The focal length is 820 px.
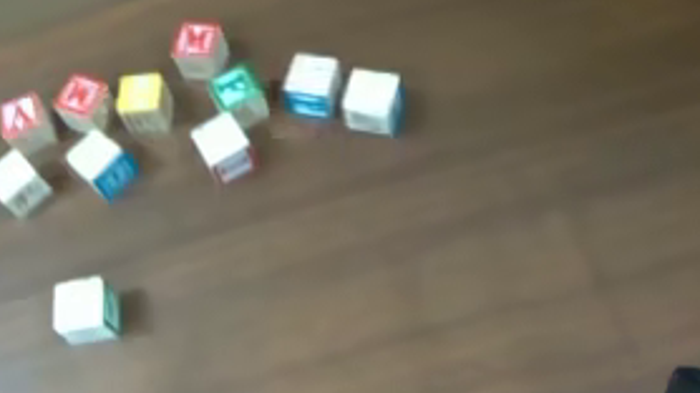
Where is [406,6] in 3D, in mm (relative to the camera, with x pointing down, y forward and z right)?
(-140, 598, 41)

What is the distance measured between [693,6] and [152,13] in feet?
1.29

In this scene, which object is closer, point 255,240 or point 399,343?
point 399,343

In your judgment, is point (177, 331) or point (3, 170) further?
point (3, 170)

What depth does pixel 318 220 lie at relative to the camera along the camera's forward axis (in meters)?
0.53

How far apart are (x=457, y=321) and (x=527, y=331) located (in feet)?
0.13

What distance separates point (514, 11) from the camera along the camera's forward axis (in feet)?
1.91

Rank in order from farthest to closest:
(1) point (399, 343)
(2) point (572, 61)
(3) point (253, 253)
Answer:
1. (2) point (572, 61)
2. (3) point (253, 253)
3. (1) point (399, 343)

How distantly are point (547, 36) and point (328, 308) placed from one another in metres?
0.24

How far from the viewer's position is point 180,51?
56.7 cm

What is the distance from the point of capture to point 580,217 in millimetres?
506

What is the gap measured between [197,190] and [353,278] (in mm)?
124

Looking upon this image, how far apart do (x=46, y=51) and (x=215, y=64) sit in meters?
0.15

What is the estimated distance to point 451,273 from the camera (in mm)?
500

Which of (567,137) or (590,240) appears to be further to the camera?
(567,137)

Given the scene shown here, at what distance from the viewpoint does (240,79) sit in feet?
1.80

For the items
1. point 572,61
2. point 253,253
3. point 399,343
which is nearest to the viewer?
point 399,343

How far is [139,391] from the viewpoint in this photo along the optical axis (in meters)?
0.49

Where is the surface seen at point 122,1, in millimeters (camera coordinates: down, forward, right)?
(-158, 638, -185)

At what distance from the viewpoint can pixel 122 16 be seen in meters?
0.63

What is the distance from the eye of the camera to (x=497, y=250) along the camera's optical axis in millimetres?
503

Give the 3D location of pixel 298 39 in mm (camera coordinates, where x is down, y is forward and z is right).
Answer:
(-116, 596, -39)

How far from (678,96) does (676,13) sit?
0.220 ft
